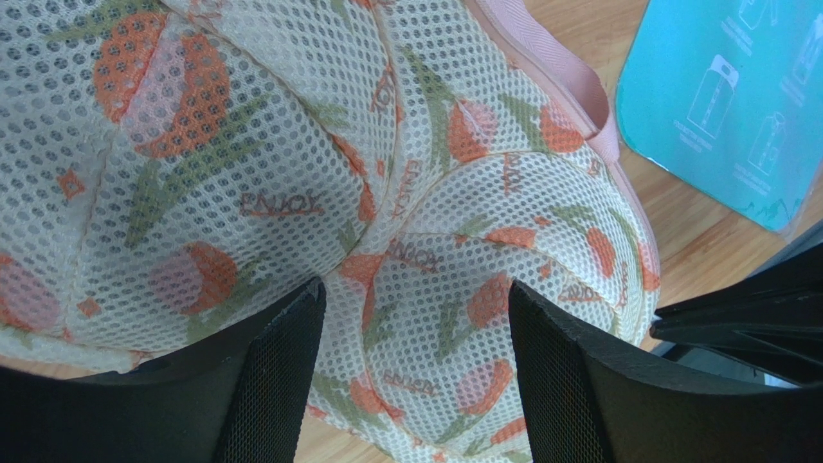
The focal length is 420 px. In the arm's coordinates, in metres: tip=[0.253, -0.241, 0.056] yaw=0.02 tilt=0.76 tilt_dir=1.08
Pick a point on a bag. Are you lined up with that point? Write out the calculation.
Bag: pixel (264, 143)
Going straight down, the gripper lands at: (415, 288)
Offset right in the picture ≈ -0.048 m
Offset up in the picture ≈ 0.050 m
Picture right, in the arm's axes = (cos(yaw), sin(yaw)) = (cos(0.02), sin(0.02)) = (1.000, 0.020)
Picture up, in the arm's axes = (-sin(yaw), cos(yaw)) = (-0.020, 1.000)
Move = offset right × picture right + offset up × picture up = -0.048 × (1.000, 0.020) + 0.050 × (-0.020, 1.000) = (-0.049, 0.049) m
New position = tip + move = (0.253, -0.241) + (-0.049, 0.049) = (0.204, -0.192) m
Length of the move = √((-0.049)² + 0.049²) = 0.069 m
Lined up (within 0.02 m)? 0.069 ≥ 0.02, so no
